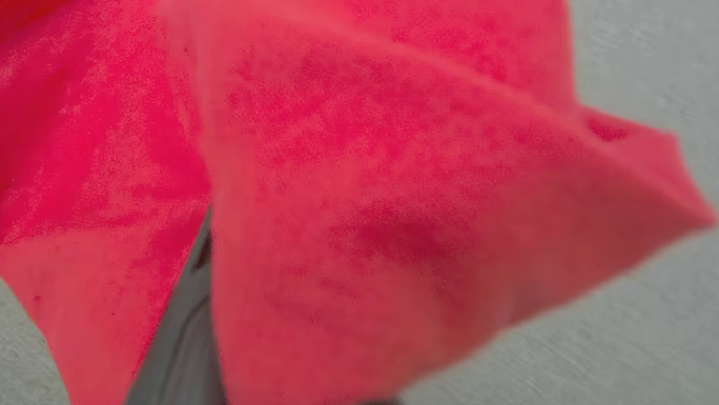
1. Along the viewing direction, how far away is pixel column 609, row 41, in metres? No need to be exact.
I'd estimate 0.31 m.
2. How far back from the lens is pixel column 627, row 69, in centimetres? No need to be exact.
Close to 30 cm.
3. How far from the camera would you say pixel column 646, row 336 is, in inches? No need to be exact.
11 in.
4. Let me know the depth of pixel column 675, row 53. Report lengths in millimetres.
It's about 315 mm away.
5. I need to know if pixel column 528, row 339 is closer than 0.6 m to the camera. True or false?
True.
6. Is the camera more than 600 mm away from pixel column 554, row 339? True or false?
False.
